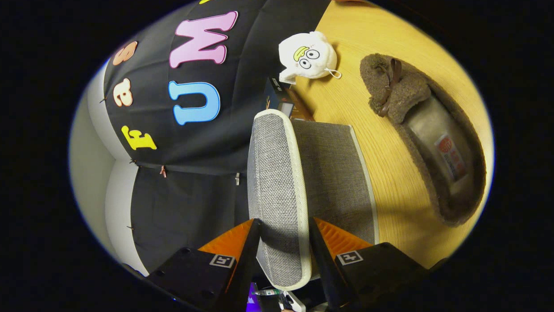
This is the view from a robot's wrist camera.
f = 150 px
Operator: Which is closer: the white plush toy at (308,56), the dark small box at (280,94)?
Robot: The white plush toy
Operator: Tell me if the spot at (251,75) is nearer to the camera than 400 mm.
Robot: No
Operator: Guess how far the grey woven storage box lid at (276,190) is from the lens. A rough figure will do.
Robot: About 123 mm
